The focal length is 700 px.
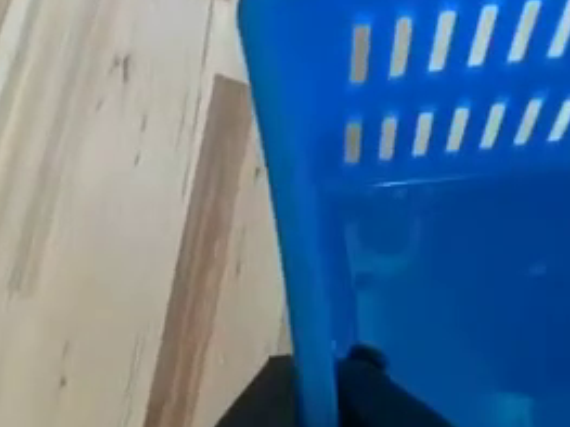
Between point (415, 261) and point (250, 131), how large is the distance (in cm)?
13.6

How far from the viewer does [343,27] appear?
5.59 inches

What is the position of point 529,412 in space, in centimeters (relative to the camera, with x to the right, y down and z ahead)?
(5.8, 4.7, 16.6)

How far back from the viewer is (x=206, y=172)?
284 mm

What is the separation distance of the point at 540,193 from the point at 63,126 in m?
0.18

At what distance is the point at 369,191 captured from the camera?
18.6 centimetres

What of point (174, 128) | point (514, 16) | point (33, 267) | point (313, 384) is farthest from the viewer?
point (174, 128)

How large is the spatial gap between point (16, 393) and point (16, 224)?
0.202ft

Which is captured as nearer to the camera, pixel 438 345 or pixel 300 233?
pixel 300 233

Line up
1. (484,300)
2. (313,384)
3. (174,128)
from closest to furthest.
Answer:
(313,384)
(484,300)
(174,128)

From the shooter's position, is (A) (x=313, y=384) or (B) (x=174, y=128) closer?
(A) (x=313, y=384)

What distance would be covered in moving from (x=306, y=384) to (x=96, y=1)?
0.831ft

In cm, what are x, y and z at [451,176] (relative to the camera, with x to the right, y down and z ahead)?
(4.3, -0.9, 18.7)

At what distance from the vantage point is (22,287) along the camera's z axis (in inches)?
9.50

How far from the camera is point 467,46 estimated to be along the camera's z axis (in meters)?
0.15

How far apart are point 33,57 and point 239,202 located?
0.330ft

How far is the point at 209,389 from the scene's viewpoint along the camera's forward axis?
0.808 ft

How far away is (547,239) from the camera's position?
0.592 feet

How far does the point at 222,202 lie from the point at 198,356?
0.06m

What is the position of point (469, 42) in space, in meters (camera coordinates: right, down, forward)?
(0.039, -0.036, 0.154)

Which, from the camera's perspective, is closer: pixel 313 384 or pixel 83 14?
pixel 313 384

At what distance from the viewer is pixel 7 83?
0.888ft

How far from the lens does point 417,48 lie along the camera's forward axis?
15.3 centimetres
